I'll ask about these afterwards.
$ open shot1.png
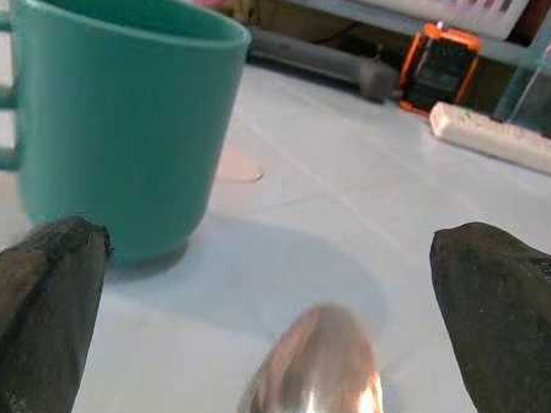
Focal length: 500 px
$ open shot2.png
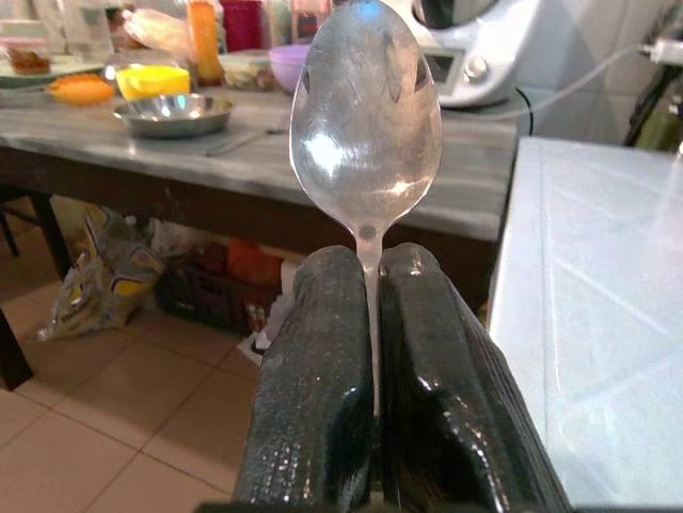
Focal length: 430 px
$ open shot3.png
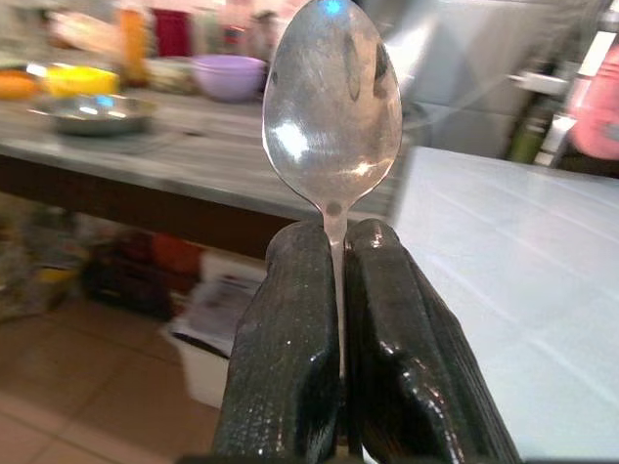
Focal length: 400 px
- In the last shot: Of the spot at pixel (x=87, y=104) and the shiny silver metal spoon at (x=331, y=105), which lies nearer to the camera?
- The shiny silver metal spoon at (x=331, y=105)
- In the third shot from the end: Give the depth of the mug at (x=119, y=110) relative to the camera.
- Roughly 5.9 inches
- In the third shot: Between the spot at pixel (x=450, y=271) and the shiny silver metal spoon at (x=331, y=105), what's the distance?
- Roughly 9.3 inches
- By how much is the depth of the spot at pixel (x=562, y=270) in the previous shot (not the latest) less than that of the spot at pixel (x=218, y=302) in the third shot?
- 25.7 inches
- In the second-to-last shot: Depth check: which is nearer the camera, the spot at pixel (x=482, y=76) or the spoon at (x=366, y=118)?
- The spoon at (x=366, y=118)
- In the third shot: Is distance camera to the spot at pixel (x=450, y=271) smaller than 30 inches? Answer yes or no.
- Yes
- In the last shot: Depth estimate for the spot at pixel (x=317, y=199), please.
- Roughly 4.4 inches
